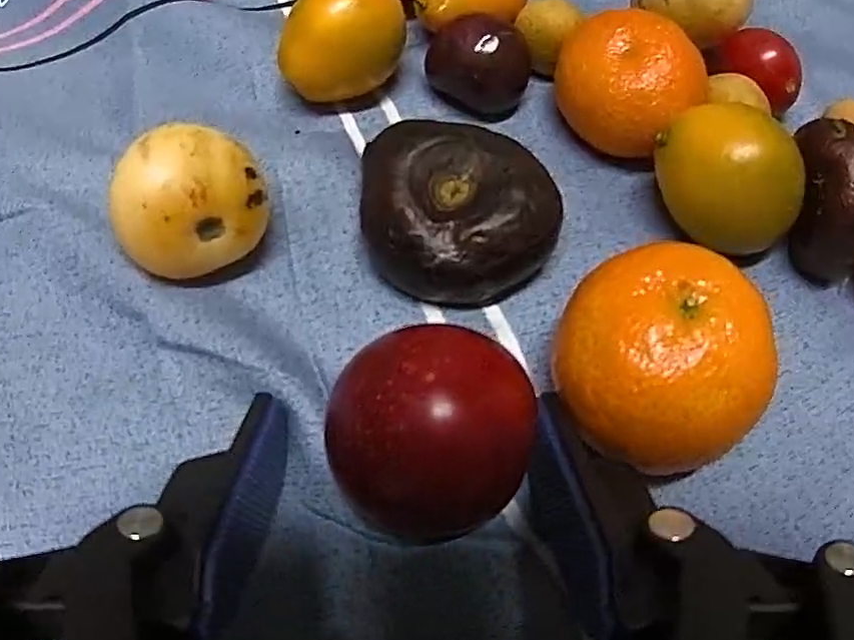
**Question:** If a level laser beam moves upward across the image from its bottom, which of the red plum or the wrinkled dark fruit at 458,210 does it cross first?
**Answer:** the red plum

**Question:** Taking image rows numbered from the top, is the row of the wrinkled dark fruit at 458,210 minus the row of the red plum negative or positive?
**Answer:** negative

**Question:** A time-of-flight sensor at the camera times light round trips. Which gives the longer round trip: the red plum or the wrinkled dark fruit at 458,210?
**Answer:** the wrinkled dark fruit

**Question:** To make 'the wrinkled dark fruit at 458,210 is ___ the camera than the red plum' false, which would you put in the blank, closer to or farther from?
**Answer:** closer to

